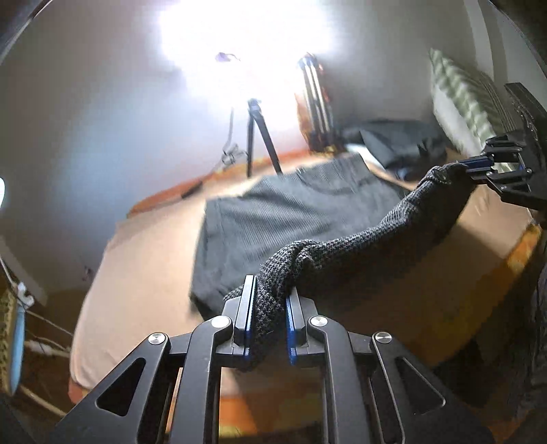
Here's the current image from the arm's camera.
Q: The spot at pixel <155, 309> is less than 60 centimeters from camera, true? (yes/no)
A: yes
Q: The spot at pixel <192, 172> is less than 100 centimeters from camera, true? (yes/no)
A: yes
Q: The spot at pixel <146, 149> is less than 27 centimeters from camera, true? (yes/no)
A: no
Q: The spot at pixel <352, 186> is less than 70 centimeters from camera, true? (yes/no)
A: yes
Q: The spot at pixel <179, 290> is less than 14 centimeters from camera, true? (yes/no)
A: no
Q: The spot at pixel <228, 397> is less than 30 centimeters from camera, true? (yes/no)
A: yes
